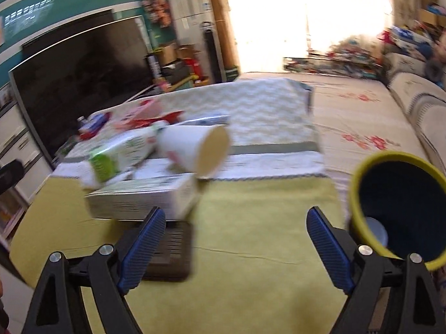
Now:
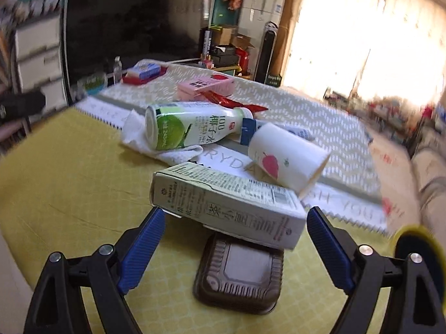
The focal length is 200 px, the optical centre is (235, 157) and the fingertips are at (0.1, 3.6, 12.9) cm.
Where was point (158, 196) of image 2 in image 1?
[94, 210]
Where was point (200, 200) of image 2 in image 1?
[110, 203]
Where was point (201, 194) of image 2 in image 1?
[109, 199]
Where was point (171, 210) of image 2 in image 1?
[103, 216]
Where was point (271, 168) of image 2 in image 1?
[175, 161]
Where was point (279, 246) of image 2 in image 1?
[169, 219]
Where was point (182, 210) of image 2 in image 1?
[107, 214]
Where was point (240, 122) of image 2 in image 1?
[156, 134]
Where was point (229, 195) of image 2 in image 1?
[121, 193]
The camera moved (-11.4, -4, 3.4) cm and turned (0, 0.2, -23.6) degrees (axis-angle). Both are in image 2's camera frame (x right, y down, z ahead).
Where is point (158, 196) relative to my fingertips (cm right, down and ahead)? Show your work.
Same point in image 1: (94, 210)
Lens distortion: too large to triangulate
Depth by eye ≈ 14.6 cm
Right of the camera ≈ -6.0 cm
Down from the camera ≈ 3.1 cm
Offset = (right, down, depth) - fingertips = (-6.0, 3.1, 14.6) - (0.1, 3.6, 12.9) = (-6.1, -0.5, 1.7) cm
If I closed now, would that point be between the fingertips? no
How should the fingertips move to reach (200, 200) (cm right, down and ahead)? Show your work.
Same point in image 1: (110, 203)
Lens distortion: too large to triangulate
Depth by eye ≈ 14.1 cm
Right of the camera = (x - centre x) × depth / focal length = (200 - 235) × 14.1 / 200 = -2.5 cm
Down from the camera = (y - centre y) × depth / focal length = (200 - 157) × 14.1 / 200 = 3.0 cm
Offset = (right, down, depth) - fingertips = (-2.5, 3.0, 14.1) - (0.1, 3.6, 12.9) = (-2.6, -0.6, 1.2) cm
If I closed now, would that point be between the fingertips? maybe
